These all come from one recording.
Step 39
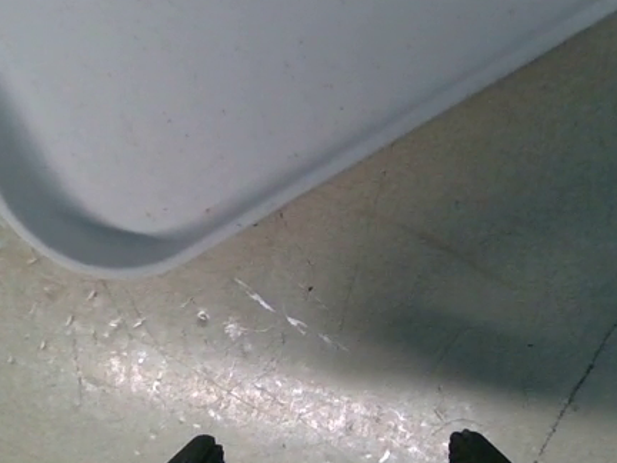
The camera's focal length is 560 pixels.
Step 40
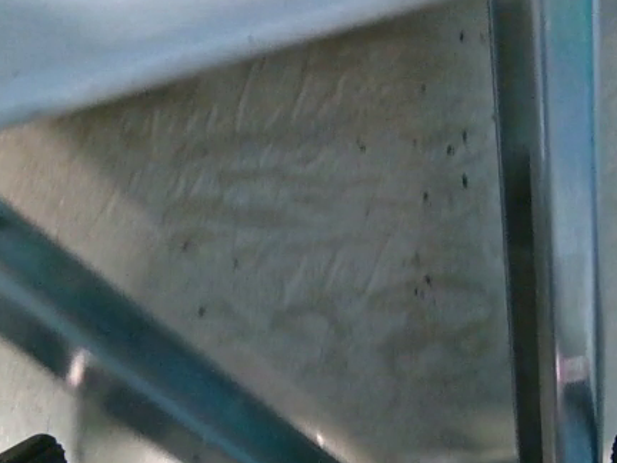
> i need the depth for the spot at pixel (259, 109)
0.096 m
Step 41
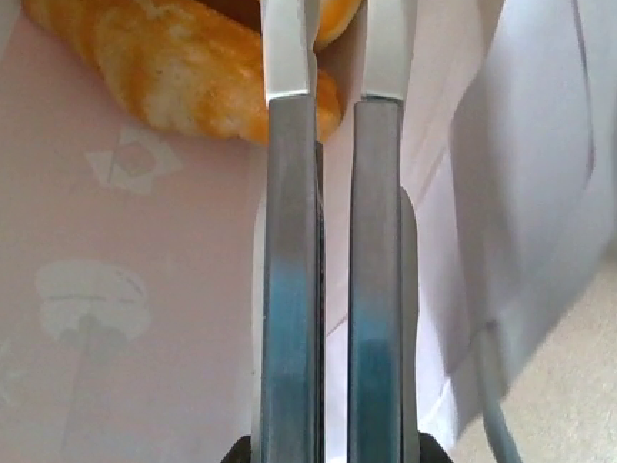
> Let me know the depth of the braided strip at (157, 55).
0.219 m
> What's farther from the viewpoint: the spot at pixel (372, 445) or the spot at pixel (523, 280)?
the spot at pixel (523, 280)
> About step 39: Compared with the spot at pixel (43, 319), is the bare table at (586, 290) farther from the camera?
no
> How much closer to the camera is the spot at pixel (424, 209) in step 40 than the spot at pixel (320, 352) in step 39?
0.036 m
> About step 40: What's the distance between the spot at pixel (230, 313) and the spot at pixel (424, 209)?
0.039 m
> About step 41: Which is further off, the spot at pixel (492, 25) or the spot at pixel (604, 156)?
the spot at pixel (492, 25)
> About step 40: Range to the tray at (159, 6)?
0.092 m
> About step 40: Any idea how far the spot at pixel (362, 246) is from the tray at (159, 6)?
0.051 m
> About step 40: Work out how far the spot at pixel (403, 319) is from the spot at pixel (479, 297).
0.014 m
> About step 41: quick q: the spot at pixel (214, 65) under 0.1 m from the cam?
no
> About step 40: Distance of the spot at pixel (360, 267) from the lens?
0.099 m
